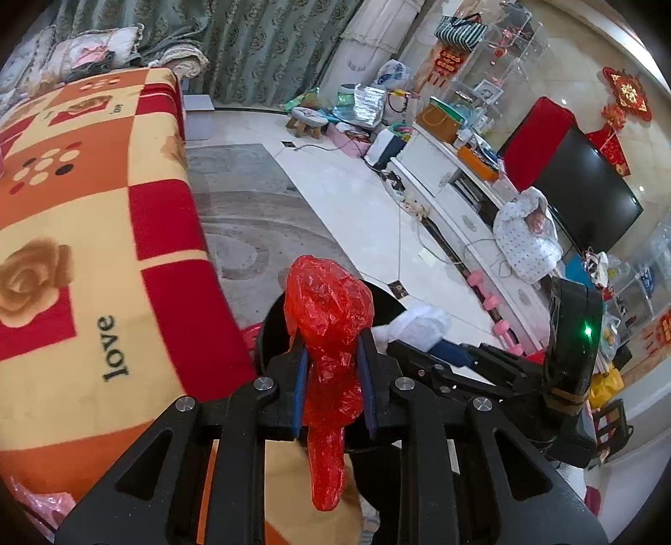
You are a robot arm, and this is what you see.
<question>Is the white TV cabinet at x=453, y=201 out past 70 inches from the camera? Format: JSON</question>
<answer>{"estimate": false}</answer>
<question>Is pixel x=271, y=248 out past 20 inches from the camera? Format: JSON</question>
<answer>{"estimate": true}</answer>
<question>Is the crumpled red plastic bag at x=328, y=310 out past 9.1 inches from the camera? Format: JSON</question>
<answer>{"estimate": false}</answer>
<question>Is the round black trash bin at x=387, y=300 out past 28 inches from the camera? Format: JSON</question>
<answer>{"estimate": false}</answer>
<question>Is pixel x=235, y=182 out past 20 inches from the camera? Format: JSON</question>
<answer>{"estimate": true}</answer>
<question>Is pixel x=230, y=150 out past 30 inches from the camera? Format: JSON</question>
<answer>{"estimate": true}</answer>
